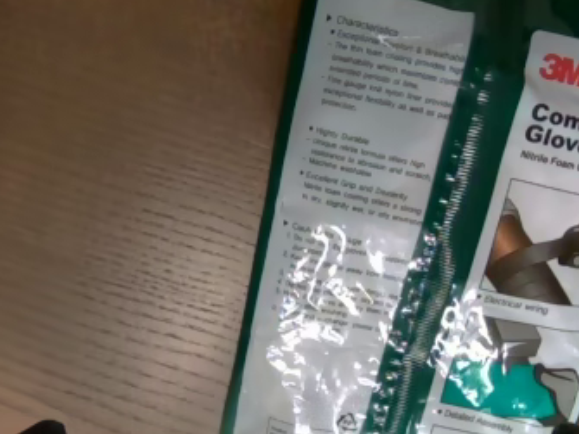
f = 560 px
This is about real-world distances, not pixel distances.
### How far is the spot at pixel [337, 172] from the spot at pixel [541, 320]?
3.5 inches

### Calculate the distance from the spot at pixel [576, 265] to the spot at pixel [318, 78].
4.3 inches

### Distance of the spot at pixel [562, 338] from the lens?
7.6 inches

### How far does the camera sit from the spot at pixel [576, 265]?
7.5 inches

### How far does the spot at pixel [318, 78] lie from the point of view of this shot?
7.4 inches

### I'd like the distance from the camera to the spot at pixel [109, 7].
7.8 inches

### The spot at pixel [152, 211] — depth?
8.4 inches

